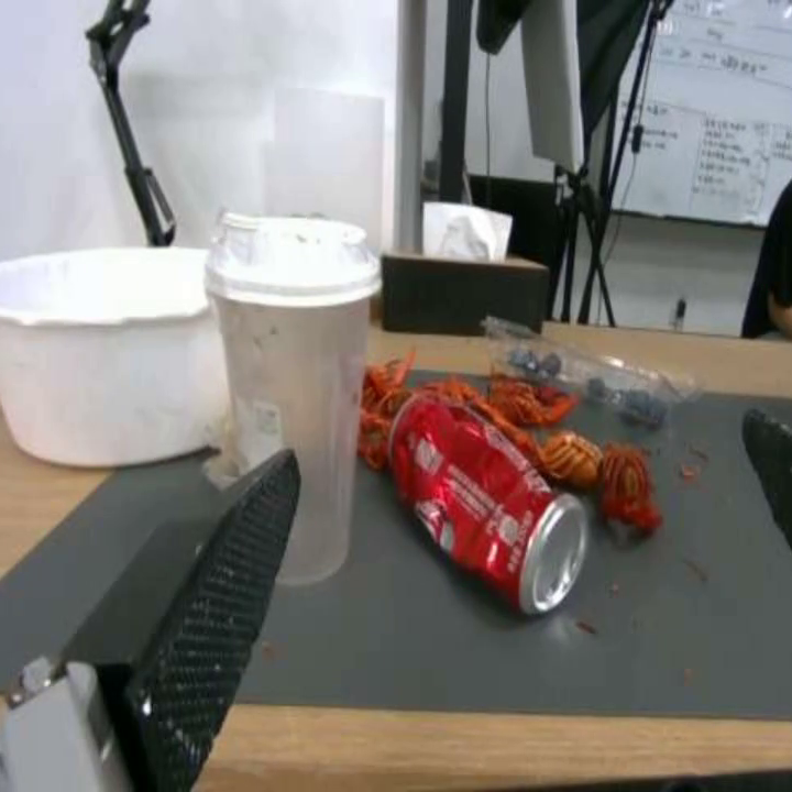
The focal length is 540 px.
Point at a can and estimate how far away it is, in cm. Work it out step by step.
Location: (485, 504)
Edge pixels: (393, 423), (574, 581)
Apparent size = sqrt((574 - 393)^2 + (581 - 423)^2) = 240 px
Actual size: about 14.4 cm
Depth = focal length * actual size / apparent size = 540 * 14.4 / 240 = 32.4 cm
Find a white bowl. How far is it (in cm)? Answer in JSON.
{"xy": [100, 344], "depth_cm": 34.7}
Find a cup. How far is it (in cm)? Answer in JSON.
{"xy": [292, 282], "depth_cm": 24.0}
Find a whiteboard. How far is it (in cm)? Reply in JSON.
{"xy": [738, 108], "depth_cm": 250.2}
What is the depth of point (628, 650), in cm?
27.7
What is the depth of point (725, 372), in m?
0.72
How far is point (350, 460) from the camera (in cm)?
30.0
